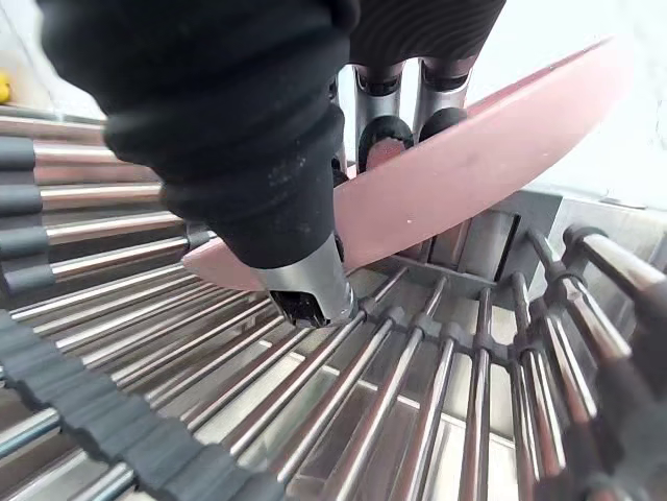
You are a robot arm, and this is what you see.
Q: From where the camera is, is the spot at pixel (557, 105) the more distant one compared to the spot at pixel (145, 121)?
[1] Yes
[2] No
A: 1
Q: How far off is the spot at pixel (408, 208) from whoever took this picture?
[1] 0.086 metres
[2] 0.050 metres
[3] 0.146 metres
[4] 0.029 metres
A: 1
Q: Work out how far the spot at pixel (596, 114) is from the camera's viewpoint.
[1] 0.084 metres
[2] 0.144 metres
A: 1
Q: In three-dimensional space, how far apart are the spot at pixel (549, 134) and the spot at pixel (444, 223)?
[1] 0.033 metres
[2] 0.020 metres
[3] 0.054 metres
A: 1
